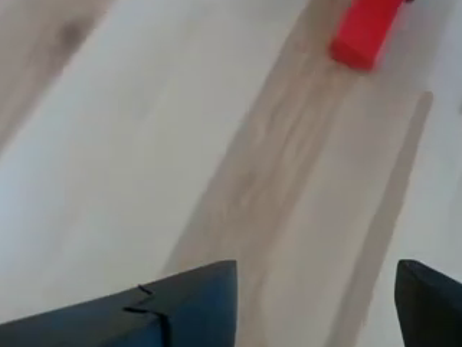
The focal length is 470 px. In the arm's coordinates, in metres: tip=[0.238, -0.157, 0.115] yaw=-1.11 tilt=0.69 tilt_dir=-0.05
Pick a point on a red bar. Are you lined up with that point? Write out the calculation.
Red bar: pixel (369, 22)
Going straight down, the gripper lands at: (199, 300)
Error right in the image ≈ 0.089 m
Error up in the image ≈ 0.160 m
Image right, in the arm's axes = (cos(yaw), sin(yaw)) = (cos(-1.11), sin(-1.11)) = (0.445, -0.896)
Image up, in the arm's axes = (-sin(yaw), cos(yaw)) = (0.896, 0.445)
Move = error right × image right + error up × image up = 0.089 × (0.445, -0.896) + 0.160 × (0.896, 0.445) = (0.183, -0.009) m
New position = tip + move = (0.238, -0.157) + (0.183, -0.009) = (0.421, -0.166) m
Length of the move = √(0.183² + (-0.009)²) = 0.183 m
Lined up (within 0.02 m)? 0.183 ≥ 0.02, so no
